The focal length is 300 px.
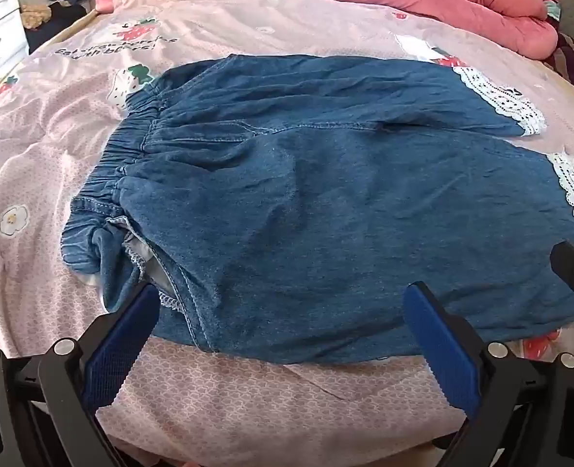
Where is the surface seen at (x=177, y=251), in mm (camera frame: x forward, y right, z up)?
(142, -54, -10)

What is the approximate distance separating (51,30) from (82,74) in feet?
4.509

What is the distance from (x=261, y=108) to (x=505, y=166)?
0.811ft

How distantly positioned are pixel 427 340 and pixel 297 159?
0.508 feet

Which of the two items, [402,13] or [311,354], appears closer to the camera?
[311,354]

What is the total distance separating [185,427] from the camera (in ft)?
0.453

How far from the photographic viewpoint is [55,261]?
0.533 feet

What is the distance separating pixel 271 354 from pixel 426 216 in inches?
5.45

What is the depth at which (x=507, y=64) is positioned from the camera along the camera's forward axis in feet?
1.493

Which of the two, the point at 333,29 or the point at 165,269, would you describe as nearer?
the point at 165,269

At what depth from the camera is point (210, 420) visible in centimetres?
14.1

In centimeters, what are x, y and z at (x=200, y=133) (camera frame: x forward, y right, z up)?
(22.3, -7.0, 8.0)

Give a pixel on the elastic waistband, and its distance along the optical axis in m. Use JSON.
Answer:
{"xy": [124, 147], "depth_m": 0.200}

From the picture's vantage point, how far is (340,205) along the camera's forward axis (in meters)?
0.194

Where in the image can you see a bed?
(12, 166)

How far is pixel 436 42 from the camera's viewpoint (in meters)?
0.453

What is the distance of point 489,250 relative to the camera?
18.2cm

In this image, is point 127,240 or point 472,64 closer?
point 127,240

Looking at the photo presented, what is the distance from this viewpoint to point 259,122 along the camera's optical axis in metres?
0.250
